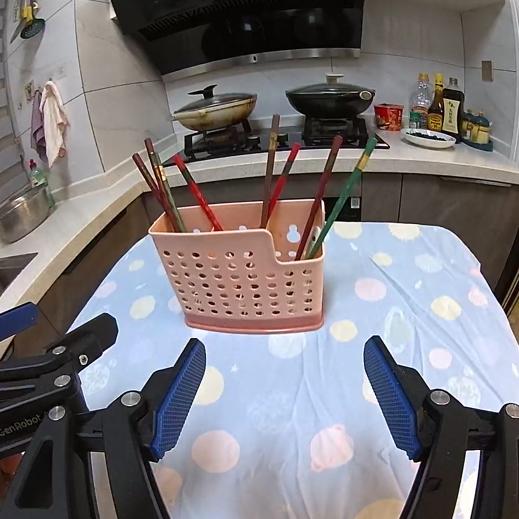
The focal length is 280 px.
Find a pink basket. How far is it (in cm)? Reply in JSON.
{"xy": [237, 280], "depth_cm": 29.1}
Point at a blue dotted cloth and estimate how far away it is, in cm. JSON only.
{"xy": [284, 460], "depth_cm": 21.6}
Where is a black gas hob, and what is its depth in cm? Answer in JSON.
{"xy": [234, 140], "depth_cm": 93.1}
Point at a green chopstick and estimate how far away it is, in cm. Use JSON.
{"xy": [361, 165], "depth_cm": 26.4}
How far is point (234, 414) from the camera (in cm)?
25.7
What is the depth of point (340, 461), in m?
0.21
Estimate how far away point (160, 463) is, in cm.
21.0
